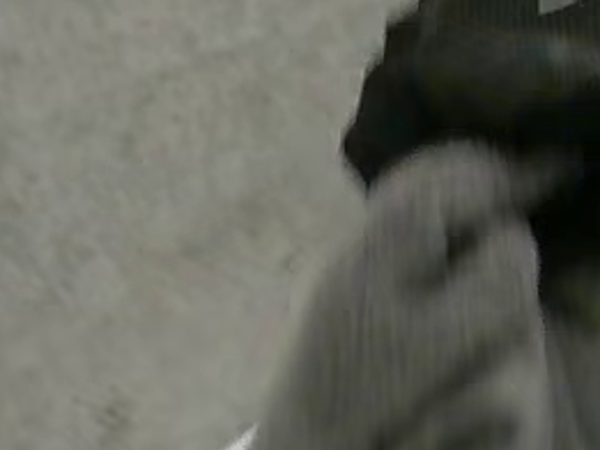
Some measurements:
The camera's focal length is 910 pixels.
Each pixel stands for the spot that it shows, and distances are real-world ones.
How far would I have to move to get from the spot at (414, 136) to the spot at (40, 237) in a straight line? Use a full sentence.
The vector from the spot at (414, 136) to the spot at (40, 237) has a length of 49 centimeters.

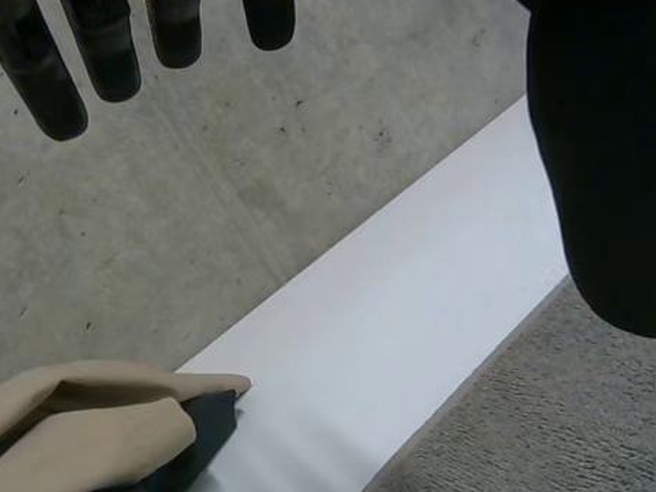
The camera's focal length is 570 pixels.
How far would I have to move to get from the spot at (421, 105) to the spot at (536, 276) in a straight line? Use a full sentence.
The vector from the spot at (421, 105) to the spot at (536, 276) has a length of 43 centimeters.

